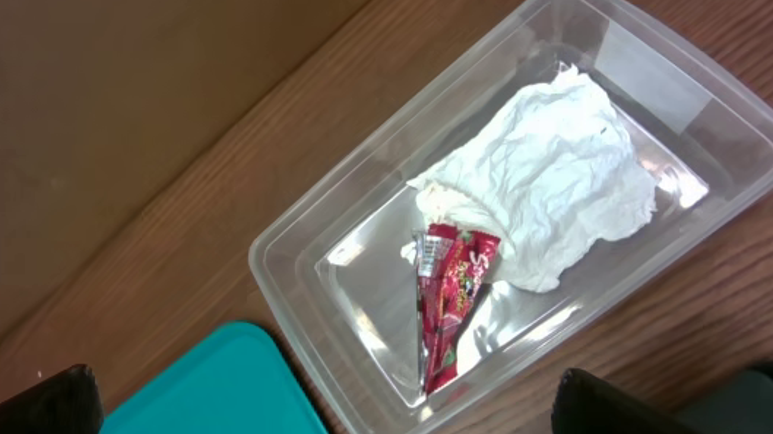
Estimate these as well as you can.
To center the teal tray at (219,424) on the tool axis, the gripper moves 0.107m left and 0.314m down.
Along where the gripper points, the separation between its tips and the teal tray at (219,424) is 0.273m.
